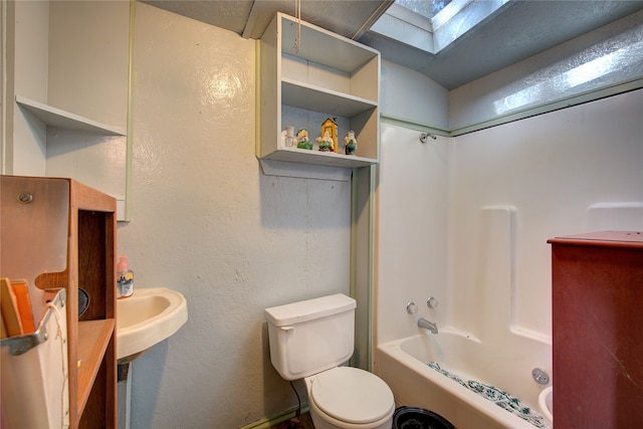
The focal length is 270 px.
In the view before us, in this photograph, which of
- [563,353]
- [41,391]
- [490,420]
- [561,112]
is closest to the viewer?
[41,391]

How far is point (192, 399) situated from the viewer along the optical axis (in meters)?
1.33

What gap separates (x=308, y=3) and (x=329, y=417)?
184 cm

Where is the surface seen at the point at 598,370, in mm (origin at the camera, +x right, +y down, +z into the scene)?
(733, 413, 710)

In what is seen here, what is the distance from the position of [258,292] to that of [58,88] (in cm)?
123

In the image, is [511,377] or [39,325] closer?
[39,325]

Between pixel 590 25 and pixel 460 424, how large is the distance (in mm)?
2085

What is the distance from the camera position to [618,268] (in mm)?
684

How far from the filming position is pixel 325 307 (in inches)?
57.6

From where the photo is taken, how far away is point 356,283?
70.4 inches

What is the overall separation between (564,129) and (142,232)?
89.1 inches

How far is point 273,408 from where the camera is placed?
154cm

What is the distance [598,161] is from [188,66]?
2137 millimetres

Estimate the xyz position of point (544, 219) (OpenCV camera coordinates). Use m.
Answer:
(1.31, 0.03, 1.58)

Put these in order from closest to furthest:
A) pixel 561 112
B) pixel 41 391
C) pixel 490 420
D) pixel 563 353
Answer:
pixel 41 391 < pixel 563 353 < pixel 490 420 < pixel 561 112

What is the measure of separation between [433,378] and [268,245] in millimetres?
1092

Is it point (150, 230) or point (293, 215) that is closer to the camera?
point (150, 230)

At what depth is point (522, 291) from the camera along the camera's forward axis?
166cm

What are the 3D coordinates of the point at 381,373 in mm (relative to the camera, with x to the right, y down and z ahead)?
(372, 987, 1667)

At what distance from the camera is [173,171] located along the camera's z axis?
1.28 m

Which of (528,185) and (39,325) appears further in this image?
(528,185)

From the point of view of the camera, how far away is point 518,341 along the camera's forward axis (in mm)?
1633

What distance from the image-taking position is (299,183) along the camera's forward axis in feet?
5.22
